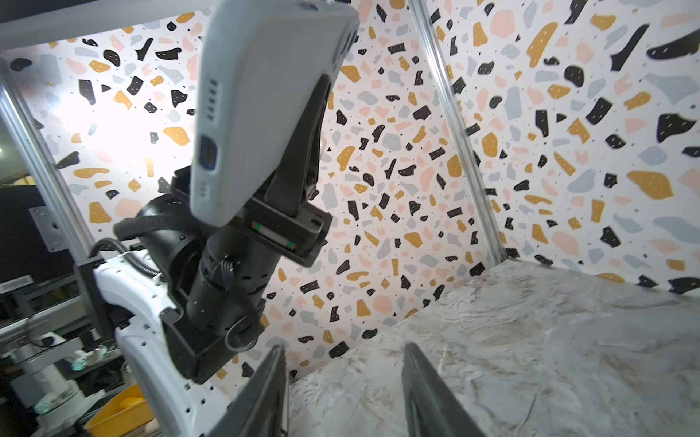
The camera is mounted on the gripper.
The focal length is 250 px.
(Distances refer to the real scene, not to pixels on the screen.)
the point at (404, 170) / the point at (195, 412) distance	69 cm
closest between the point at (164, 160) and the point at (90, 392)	The point at (164, 160)
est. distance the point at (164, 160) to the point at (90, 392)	103 cm
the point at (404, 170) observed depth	75 cm
